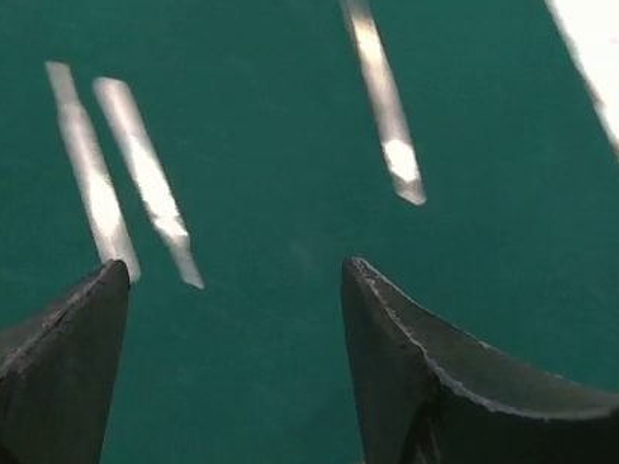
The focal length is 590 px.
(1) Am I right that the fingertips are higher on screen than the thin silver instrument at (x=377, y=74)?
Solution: No.
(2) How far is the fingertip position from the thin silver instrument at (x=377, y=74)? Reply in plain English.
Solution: Looks like 24.1 cm.
